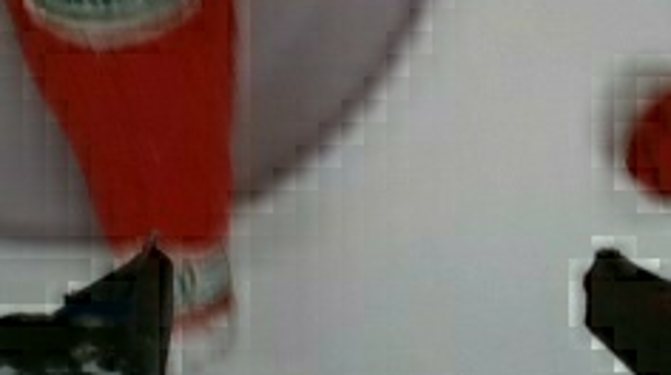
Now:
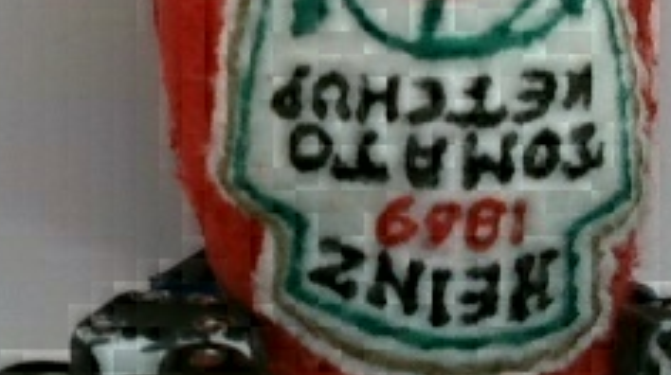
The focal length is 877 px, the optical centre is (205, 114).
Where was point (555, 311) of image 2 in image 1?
moved
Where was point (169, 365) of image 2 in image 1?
on the gripper
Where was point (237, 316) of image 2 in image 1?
on the gripper
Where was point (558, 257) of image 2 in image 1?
moved
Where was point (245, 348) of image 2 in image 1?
on the gripper
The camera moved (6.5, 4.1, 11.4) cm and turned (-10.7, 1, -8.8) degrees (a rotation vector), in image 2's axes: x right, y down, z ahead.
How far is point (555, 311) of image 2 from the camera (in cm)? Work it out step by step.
In image 1: it moved, so can't triangulate
Depth ≈ 12.8 cm
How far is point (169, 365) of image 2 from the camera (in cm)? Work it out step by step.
In image 1: it moves with the camera, so can't triangulate
Depth ≈ 11.0 cm
